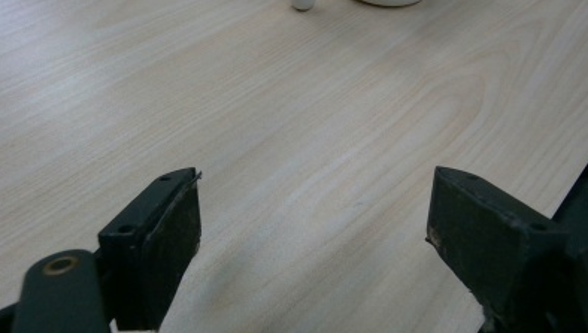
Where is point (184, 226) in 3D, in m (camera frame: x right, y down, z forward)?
(-0.028, 0.015, 0.084)

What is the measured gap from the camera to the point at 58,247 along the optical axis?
121 millimetres

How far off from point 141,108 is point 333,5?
139mm

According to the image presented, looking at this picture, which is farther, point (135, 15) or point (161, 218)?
point (135, 15)

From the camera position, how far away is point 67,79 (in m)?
0.17

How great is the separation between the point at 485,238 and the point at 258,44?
0.519 ft

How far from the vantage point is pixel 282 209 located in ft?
0.44

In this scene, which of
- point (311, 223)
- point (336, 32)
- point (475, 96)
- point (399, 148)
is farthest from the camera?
point (336, 32)

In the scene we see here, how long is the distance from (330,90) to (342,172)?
0.05 meters

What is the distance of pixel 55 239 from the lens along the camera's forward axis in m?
0.12

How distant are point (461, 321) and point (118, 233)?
11.4cm

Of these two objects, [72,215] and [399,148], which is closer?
[72,215]

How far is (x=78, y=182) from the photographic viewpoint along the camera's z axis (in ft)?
0.45

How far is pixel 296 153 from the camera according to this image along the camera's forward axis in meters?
0.15

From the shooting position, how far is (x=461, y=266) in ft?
0.27

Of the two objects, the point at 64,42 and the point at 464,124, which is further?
the point at 64,42

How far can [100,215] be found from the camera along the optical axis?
12.8 cm

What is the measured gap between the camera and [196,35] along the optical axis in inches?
7.54

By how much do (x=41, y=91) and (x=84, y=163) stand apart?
0.186 feet

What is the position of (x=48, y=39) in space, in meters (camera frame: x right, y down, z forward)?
(-0.143, -0.074, 0.184)

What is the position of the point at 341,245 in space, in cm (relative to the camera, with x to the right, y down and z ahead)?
(1.8, 3.1, 12.6)

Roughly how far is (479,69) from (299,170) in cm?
12.6

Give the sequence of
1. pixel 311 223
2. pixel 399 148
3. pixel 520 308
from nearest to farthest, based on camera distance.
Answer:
1. pixel 520 308
2. pixel 311 223
3. pixel 399 148
